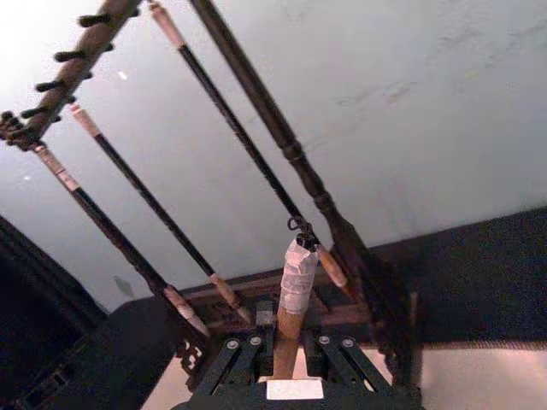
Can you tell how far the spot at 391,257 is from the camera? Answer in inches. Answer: About 15.8 inches
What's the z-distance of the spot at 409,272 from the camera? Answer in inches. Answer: About 14.2 inches
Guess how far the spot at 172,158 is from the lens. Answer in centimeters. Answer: About 50.1 centimeters
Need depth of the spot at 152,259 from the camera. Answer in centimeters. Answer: About 70.0 centimeters
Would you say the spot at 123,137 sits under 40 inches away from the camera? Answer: Yes
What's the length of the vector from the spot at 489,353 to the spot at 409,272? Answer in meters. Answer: About 0.124 meters
